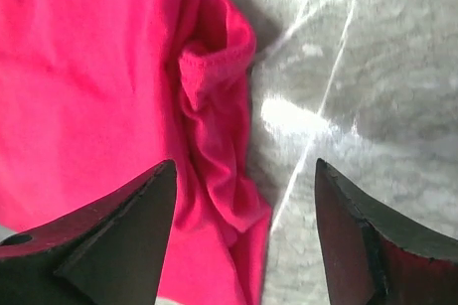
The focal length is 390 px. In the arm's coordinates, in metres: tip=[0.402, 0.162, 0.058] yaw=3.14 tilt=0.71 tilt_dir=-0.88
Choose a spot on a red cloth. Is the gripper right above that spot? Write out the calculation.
Red cloth: at (91, 59)
Spot straight below the gripper: (290, 134)
Error right in the picture ≈ -0.096 m
Error up in the picture ≈ 0.032 m
Picture right, in the arm's axes = (cos(yaw), sin(yaw)) = (cos(3.14), sin(3.14)) = (-1.000, 0.002)
Picture up, in the arm's axes = (-sin(yaw), cos(yaw)) = (-0.002, -1.000)
Move = error right × picture right + error up × picture up = -0.096 × (-1.000, 0.002) + 0.032 × (-0.002, -1.000) = (0.096, -0.032) m
Goal = tip + move = (0.402, 0.162) + (0.096, -0.032) = (0.498, 0.130) m
Length of the move = √(0.096² + (-0.032)²) = 0.101 m
Lined up (within 0.02 m)? 0.101 ≥ 0.02, so no
